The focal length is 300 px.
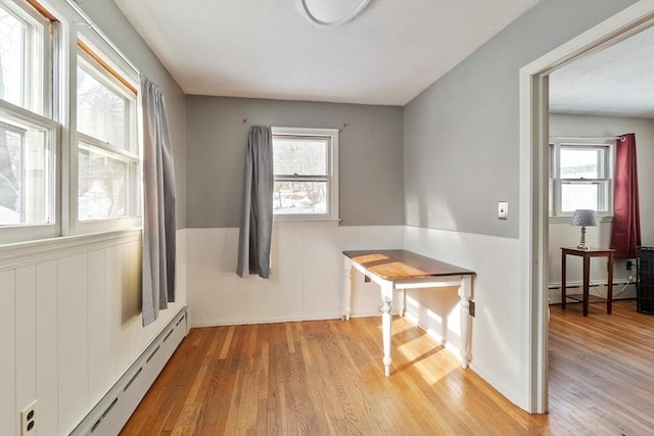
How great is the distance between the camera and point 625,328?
2.96m

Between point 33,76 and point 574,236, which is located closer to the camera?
point 33,76

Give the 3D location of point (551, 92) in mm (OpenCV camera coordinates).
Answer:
(2324, -1302, 3125)

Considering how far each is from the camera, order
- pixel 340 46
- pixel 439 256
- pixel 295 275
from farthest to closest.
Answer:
1. pixel 295 275
2. pixel 439 256
3. pixel 340 46

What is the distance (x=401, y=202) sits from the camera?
11.2 ft

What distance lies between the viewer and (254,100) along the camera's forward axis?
10.2ft

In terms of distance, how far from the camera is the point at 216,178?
9.98ft

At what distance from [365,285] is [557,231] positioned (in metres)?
2.55

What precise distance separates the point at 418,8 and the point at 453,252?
5.71 feet

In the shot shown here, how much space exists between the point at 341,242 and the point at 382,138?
1242mm

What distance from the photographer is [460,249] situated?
2.38m

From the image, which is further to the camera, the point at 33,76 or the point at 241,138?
the point at 241,138

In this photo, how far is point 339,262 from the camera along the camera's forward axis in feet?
10.7

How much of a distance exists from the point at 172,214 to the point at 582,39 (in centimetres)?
257

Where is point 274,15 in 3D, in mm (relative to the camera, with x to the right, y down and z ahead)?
(-311, -1196, 1782)

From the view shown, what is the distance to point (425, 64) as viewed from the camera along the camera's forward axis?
240 cm

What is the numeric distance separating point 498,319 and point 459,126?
4.77ft

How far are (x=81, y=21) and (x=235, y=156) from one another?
1746 mm

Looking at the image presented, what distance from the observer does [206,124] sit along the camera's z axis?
9.90ft

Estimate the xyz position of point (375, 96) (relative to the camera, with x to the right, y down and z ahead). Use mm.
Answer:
(494, -1238, 3070)

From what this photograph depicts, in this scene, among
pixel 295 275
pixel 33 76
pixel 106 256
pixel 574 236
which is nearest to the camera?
pixel 33 76

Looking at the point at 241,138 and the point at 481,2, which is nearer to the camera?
the point at 481,2

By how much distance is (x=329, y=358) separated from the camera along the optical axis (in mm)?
2379
